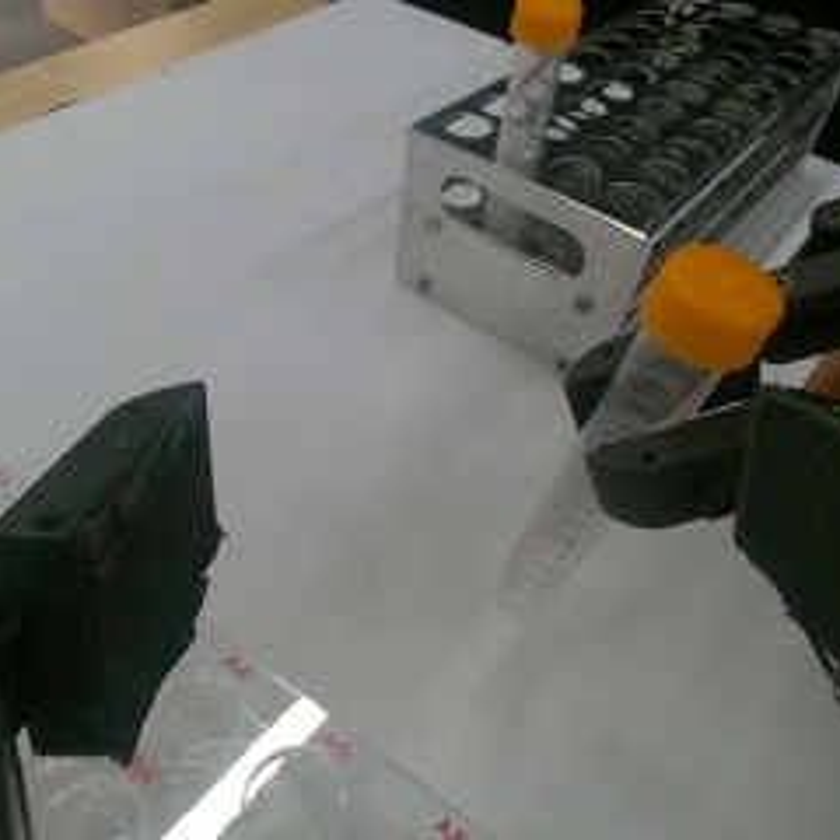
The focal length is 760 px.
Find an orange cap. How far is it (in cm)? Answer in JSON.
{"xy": [712, 302], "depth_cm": 12.2}
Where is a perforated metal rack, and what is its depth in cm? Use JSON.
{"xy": [701, 85], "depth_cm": 32.6}
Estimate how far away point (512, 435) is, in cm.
28.5
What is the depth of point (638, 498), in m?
0.142
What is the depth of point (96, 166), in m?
0.383
